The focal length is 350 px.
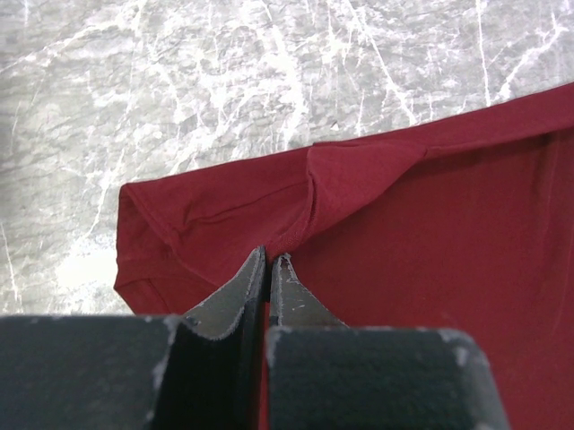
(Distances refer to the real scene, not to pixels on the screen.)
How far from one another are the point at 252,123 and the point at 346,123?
0.10 metres

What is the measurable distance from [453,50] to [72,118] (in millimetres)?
425

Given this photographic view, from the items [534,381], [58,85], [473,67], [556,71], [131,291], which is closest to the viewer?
[131,291]

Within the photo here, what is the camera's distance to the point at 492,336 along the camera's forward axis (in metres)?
0.36

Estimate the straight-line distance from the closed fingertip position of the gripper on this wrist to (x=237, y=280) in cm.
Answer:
4.4

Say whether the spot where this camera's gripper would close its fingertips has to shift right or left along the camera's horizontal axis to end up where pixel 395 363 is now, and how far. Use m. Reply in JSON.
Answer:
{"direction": "right", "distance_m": 0.016}

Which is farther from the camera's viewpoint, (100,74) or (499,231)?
(499,231)

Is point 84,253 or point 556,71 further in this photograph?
point 556,71

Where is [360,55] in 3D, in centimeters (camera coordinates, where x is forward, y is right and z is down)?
(39.1, 8.4, -18.2)

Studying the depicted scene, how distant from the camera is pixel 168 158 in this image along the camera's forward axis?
12.88 inches

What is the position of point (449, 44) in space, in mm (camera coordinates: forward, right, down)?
(421, 199, -210)

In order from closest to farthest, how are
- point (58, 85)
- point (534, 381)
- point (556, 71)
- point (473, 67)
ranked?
1. point (58, 85)
2. point (534, 381)
3. point (473, 67)
4. point (556, 71)

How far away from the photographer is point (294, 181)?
326 millimetres

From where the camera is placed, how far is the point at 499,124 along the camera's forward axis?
39.2cm

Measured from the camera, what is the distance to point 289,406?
29mm

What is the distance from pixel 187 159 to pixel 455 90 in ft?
1.04

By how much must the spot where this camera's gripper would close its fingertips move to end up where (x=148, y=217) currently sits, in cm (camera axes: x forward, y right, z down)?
(14.7, -11.0, -1.8)

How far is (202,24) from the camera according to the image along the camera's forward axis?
1.173 feet

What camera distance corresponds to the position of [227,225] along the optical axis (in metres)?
0.31

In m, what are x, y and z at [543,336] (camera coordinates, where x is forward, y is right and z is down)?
(0.372, 0.276, 0.128)

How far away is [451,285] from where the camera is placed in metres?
0.36

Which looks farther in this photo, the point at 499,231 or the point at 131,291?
the point at 499,231

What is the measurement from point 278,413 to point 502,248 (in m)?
0.43

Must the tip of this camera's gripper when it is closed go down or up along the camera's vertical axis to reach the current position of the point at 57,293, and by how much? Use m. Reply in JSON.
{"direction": "down", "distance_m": 0.046}

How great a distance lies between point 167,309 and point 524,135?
0.42 metres

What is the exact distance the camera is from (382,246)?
356 millimetres

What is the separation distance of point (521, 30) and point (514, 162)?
0.616 ft
